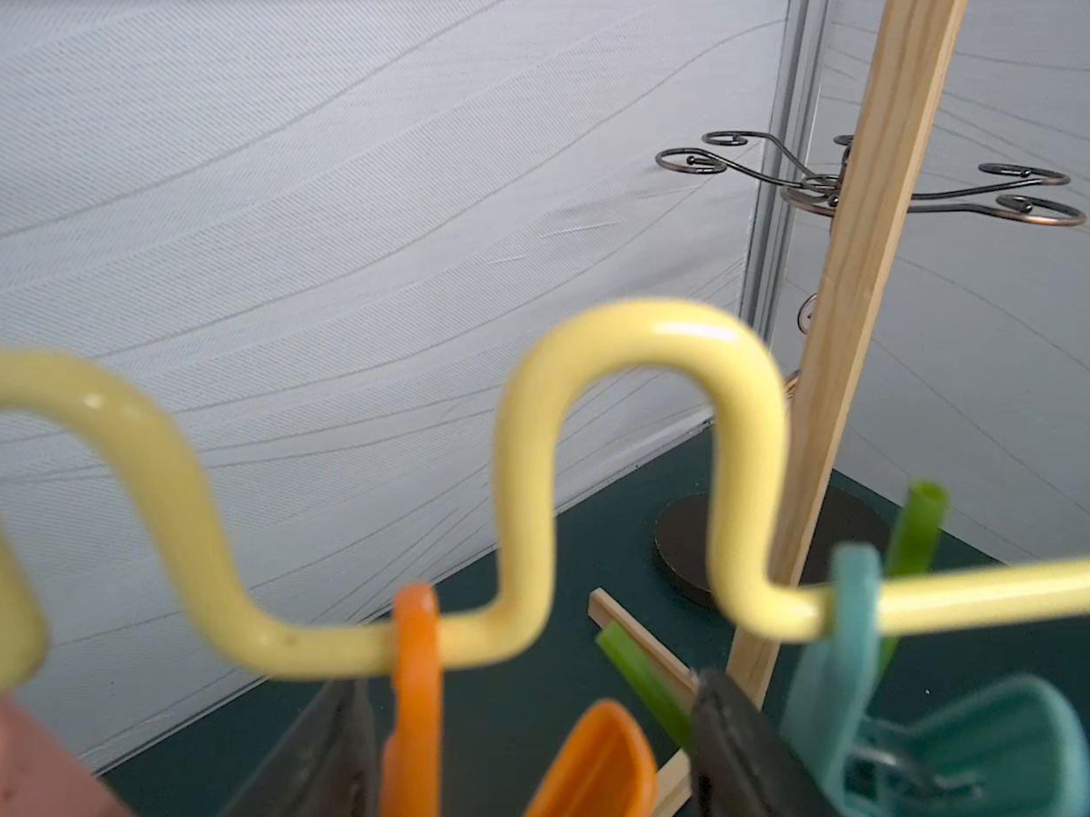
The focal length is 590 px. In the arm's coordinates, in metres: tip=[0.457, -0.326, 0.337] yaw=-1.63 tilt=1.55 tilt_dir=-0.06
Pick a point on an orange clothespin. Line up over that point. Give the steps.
Orange clothespin: pixel (416, 706)
Spot straight below the gripper: (535, 702)
Gap right in the picture ≈ -0.015 m
Gap up in the picture ≈ -0.009 m
Picture right, in the arm's axes = (cos(yaw), sin(yaw)) = (cos(-1.63), sin(-1.63)) = (-0.059, -0.998)
Picture up, in the arm's axes = (-sin(yaw), cos(yaw)) = (0.998, -0.059)
Move = gap right * picture right + gap up * picture up = -0.015 * (-0.059, -0.998) + (-0.009) * (0.998, -0.059) = (-0.008, 0.016) m
Goal = tip + move = (0.457, -0.326) + (-0.008, 0.016) = (0.449, -0.310) m
Distance to move = sqrt((-0.008)^2 + 0.016^2) = 0.018 m
Lined up before the move (within 0.02 m)? 0.018 < 0.02, so yes
